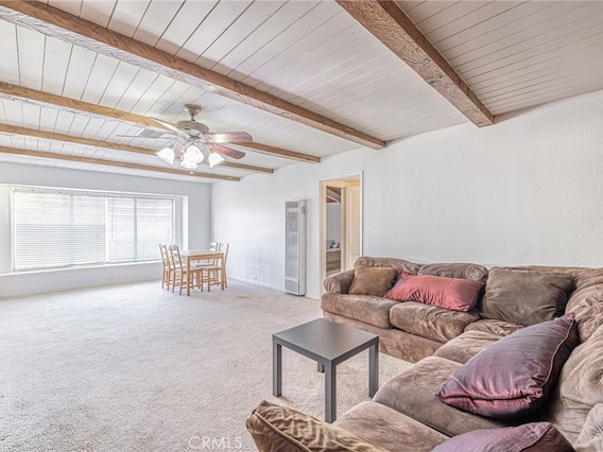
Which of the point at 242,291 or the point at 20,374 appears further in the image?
the point at 242,291

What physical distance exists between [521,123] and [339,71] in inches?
80.2

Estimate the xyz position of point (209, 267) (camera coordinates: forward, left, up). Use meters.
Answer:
(5.61, 1.80, -0.82)

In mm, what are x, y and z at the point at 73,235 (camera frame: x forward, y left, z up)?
(5581, 4509, -179)

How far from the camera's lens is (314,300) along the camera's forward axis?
4.87m

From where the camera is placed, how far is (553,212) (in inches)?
109

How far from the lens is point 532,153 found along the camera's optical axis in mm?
2874

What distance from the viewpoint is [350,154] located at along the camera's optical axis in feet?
14.5

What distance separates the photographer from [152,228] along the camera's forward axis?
21.8 ft

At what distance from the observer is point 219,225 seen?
7.19 meters

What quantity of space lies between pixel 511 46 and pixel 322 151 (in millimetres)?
2730

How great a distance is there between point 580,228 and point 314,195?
327cm

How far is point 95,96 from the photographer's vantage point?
243cm

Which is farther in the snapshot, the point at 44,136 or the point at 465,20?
the point at 44,136

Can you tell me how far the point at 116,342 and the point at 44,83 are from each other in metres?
2.50

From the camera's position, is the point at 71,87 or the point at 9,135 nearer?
the point at 71,87

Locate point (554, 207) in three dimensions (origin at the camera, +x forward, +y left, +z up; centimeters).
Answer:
(277, -231, 17)

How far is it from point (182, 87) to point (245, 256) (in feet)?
14.9

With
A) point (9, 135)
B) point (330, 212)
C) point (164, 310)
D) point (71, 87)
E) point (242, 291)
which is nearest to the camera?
point (71, 87)

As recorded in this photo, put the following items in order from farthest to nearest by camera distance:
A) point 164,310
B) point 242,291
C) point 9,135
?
point 242,291, point 164,310, point 9,135

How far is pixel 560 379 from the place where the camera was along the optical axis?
112 cm

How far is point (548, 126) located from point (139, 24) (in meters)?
3.40

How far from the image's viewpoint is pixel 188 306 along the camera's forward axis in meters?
4.41
